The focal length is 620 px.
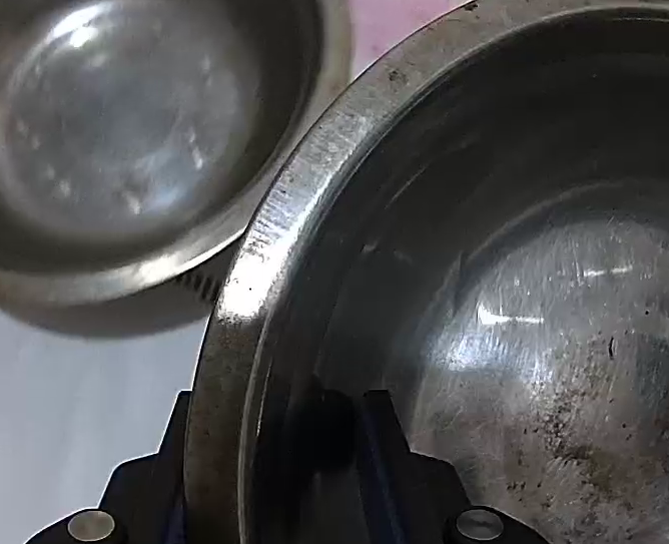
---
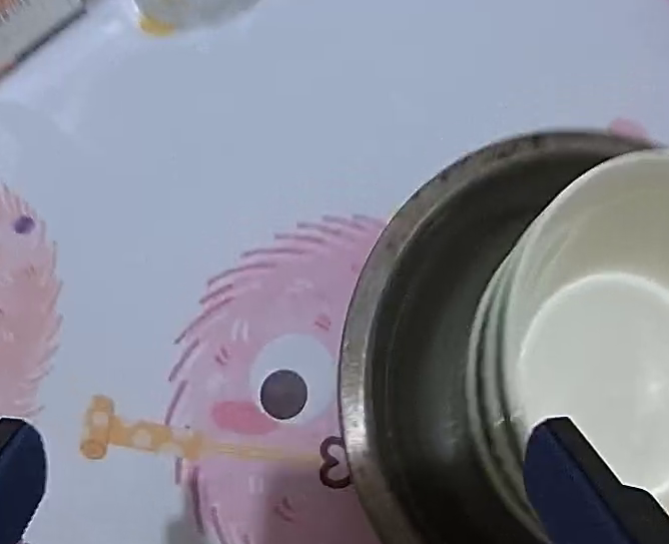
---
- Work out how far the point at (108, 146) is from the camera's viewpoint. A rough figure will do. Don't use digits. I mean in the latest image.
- Twenty-eight centimetres.
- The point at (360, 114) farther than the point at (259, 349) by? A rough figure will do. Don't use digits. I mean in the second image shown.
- Four centimetres.
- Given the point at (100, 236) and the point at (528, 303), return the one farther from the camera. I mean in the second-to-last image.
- The point at (100, 236).
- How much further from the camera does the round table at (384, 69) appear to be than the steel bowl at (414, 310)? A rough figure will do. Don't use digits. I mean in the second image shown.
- Eleven centimetres.
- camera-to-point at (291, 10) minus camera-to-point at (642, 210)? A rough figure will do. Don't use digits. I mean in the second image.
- Fifteen centimetres.
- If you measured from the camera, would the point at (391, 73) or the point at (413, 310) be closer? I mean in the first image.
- The point at (391, 73).
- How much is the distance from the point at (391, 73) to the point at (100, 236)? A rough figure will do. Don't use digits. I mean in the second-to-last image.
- Sixteen centimetres.
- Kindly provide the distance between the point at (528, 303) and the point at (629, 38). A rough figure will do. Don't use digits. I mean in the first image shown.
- Six centimetres.
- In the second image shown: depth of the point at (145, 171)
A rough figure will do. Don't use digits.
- Twenty-eight centimetres.
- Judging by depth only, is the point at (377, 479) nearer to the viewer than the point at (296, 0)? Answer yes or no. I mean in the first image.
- Yes.
